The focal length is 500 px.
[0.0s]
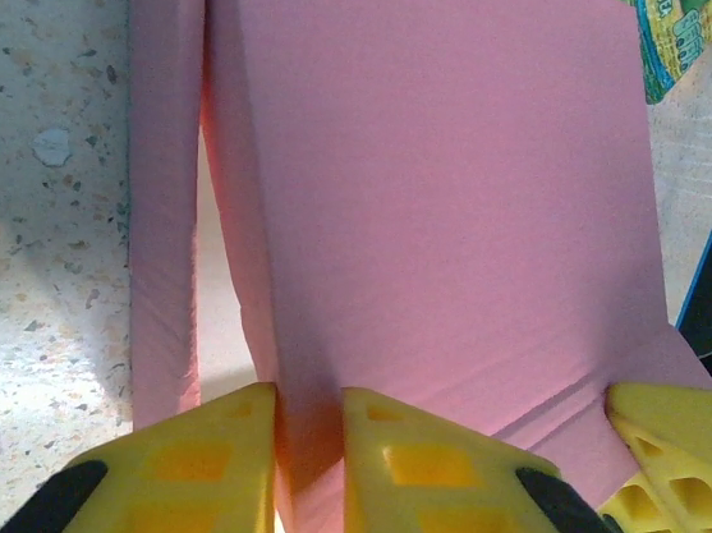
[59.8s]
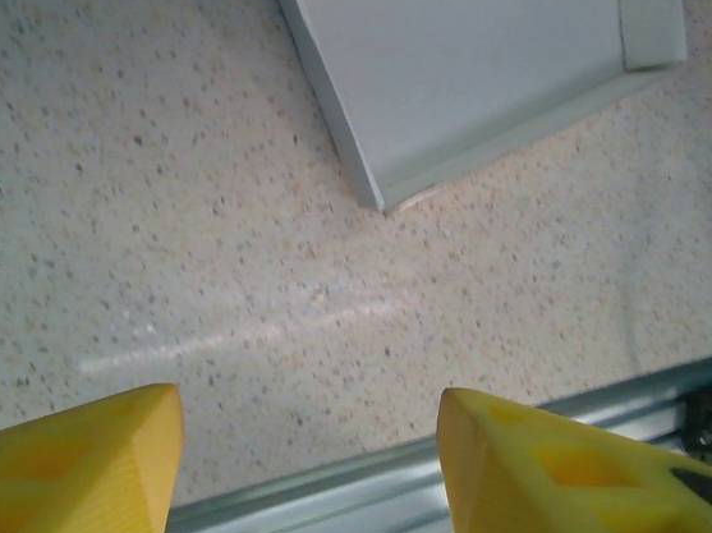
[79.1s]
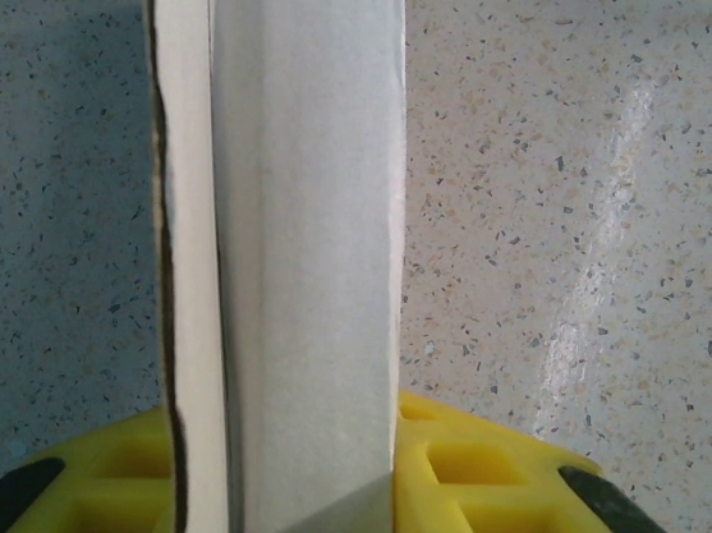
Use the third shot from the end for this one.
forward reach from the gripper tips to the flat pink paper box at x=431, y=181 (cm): 4.4
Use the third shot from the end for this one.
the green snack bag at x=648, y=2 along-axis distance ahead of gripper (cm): 18.4
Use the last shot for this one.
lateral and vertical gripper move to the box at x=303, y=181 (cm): 0.1 to the left; 5.0 up
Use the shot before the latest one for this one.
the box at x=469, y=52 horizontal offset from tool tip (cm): 8.4 to the right
